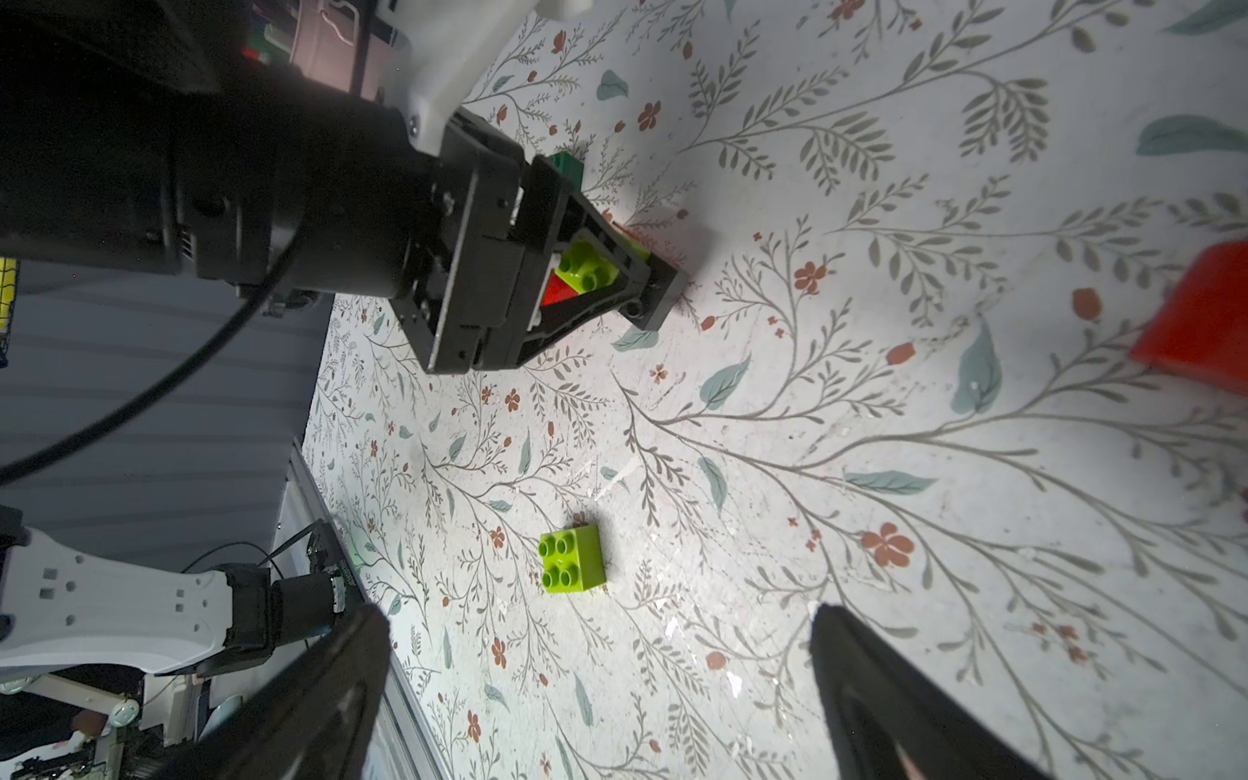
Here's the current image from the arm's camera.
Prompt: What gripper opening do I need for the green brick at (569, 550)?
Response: I'd put it at 3.6 cm.

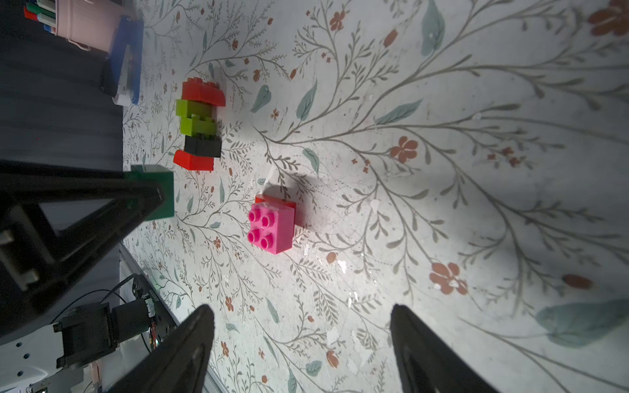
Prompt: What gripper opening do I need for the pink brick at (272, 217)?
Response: I'd put it at 3.6 cm.

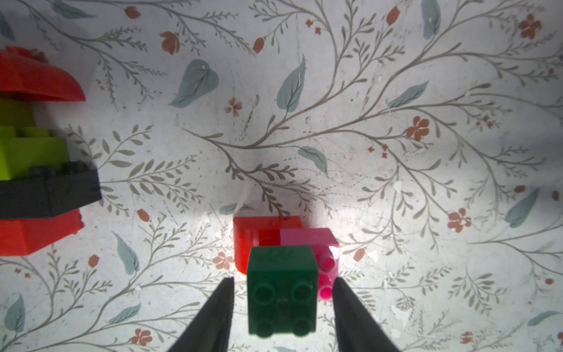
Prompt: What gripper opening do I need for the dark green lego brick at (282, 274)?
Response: I'd put it at 2.9 cm.

